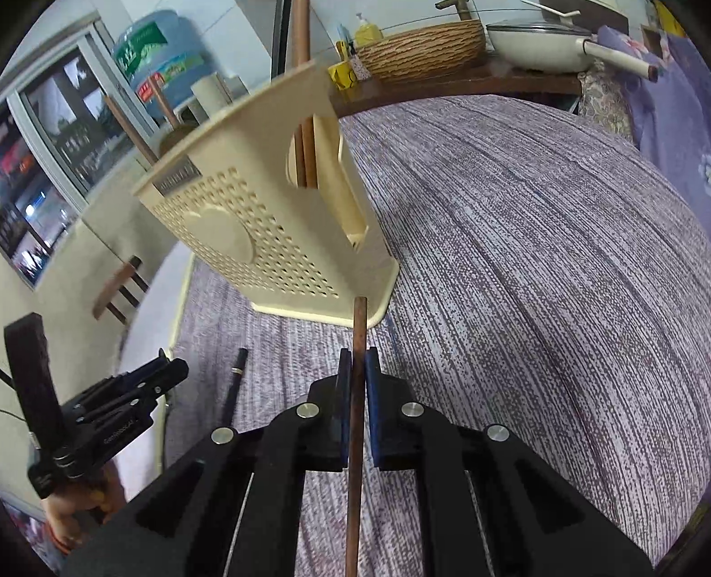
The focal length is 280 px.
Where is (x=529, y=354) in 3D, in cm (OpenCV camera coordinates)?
(9.8, 3.8, 13.0)

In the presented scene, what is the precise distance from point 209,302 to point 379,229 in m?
0.219

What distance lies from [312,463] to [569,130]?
1.331 ft

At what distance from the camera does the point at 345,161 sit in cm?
13.6

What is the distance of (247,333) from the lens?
0.759 ft

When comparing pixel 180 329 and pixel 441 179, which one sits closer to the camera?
pixel 441 179

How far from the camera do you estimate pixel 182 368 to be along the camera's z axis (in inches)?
7.27

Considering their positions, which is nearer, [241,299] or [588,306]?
[588,306]

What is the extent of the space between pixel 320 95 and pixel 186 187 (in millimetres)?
79

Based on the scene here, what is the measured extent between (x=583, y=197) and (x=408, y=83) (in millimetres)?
596

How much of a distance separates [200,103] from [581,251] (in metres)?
0.874

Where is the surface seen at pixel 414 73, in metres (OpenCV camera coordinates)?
(0.146, -0.535, 0.526)

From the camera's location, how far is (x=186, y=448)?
17.8 cm

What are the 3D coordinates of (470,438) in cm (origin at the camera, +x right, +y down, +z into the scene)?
(3.2, 4.2, 6.5)

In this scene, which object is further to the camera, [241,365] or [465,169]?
[465,169]

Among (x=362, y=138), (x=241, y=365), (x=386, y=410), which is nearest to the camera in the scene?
(x=386, y=410)

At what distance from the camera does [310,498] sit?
0.127 m

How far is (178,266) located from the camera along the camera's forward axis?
1.284ft

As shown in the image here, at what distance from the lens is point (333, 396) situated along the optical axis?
84 mm

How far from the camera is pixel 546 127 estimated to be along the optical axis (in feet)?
0.807

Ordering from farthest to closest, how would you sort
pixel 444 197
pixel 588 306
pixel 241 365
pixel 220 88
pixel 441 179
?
1. pixel 220 88
2. pixel 441 179
3. pixel 444 197
4. pixel 241 365
5. pixel 588 306

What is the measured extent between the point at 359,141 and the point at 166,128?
654 millimetres

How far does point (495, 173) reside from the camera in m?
0.229
